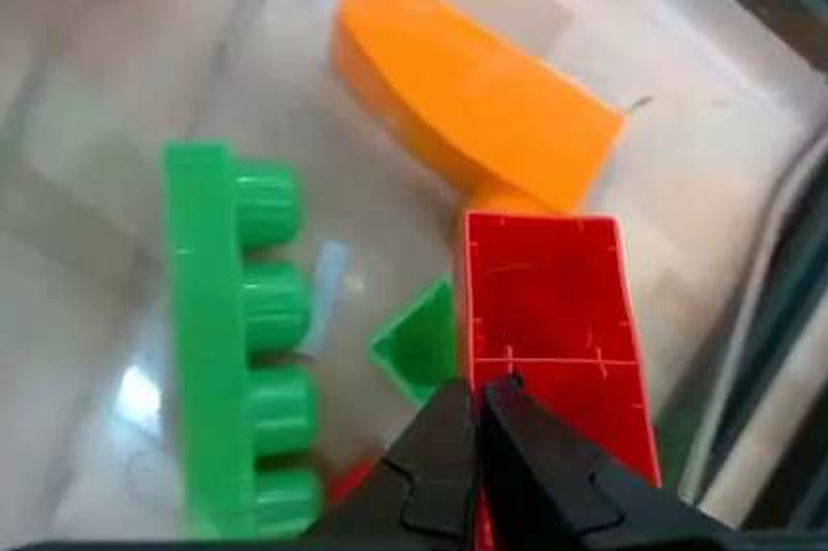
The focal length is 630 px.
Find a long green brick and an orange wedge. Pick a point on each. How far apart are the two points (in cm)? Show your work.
Long green brick: at (230, 340), depth ≈ 18.1 cm
Orange wedge: at (470, 83), depth ≈ 19.7 cm
Difference across the image ≈ 10.6 cm
Depth difference = 19.7 - 18.1 = 1.6 cm
Straight-line distance = √(difference across the image² + depth difference²) = √(10.6² + 1.6²) = 10.7 cm
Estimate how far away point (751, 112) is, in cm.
25.1
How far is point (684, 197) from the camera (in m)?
0.248
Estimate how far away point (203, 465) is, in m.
0.178
